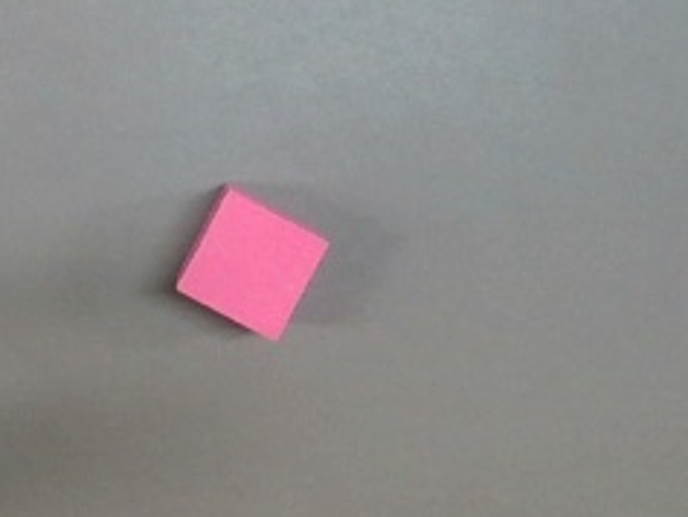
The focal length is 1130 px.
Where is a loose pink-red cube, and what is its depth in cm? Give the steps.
Location: (256, 262)
Edge pixels: (199, 238), (306, 291)
Apparent size = √((306 − 199)² + (291 − 238)²) = 119 px
Actual size ≈ 6.2 cm
Depth = focal length × actual size ÷ apparent size = 1130 × 6.2 ÷ 119 = 58.9 cm
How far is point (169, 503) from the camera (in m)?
0.66
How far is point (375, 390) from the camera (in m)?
0.65
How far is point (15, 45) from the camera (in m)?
0.63
